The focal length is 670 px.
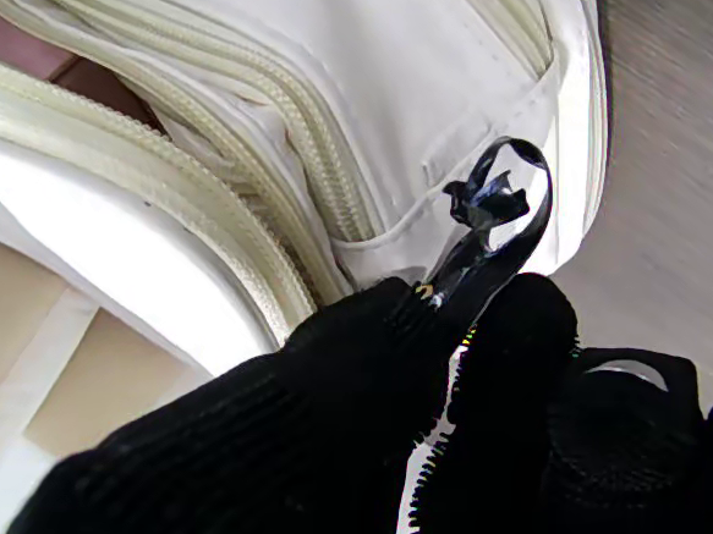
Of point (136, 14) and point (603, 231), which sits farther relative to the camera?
point (603, 231)

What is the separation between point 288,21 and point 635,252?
0.137 meters

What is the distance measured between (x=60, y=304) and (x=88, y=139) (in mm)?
489

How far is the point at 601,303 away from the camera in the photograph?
0.245 m

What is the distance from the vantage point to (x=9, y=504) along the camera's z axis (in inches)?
19.34

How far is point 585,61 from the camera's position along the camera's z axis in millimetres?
150

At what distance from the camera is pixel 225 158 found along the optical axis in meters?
0.130

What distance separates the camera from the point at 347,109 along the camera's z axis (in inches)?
5.22

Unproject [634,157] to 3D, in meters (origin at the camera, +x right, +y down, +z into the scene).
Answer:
(0.078, -0.031, 0.184)

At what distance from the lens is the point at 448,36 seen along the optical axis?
0.144 meters

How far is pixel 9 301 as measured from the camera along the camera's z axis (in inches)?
22.26

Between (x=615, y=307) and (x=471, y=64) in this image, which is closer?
(x=471, y=64)

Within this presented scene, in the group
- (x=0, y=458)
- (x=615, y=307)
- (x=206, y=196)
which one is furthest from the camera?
(x=0, y=458)

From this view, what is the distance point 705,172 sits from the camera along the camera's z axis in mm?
171

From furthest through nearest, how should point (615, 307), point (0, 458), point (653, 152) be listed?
1. point (0, 458)
2. point (615, 307)
3. point (653, 152)

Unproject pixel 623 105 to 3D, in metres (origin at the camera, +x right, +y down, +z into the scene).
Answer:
(0.070, -0.042, 0.174)

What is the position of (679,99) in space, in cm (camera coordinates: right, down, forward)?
(8.0, -4.1, 16.1)

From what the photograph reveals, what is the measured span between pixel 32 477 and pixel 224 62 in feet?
1.538

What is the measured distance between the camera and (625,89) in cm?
16.9

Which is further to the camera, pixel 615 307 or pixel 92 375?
pixel 92 375

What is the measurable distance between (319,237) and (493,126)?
45mm

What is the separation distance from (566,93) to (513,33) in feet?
0.063

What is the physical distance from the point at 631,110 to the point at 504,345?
9.5cm
